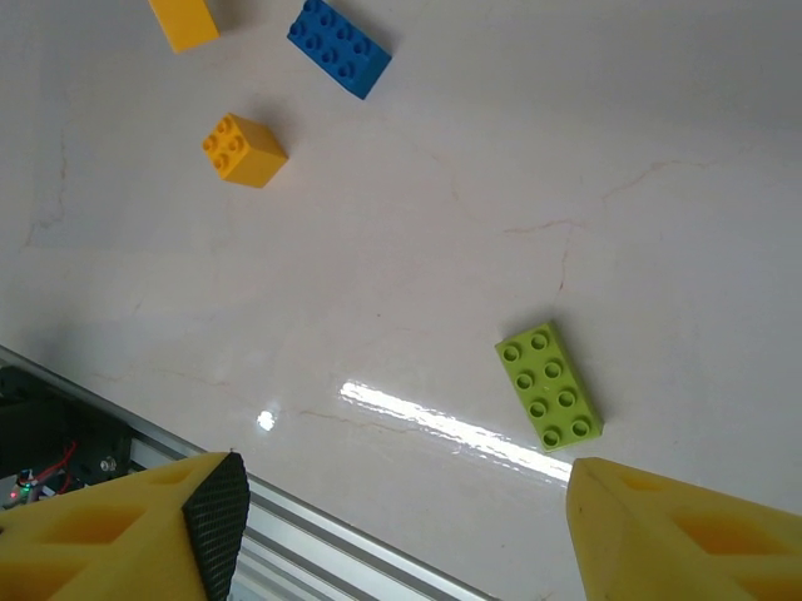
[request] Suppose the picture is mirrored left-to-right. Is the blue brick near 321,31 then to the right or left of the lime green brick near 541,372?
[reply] right
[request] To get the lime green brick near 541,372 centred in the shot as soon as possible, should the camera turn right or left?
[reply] right
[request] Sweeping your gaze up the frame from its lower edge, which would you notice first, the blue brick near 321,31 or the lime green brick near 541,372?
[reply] the lime green brick
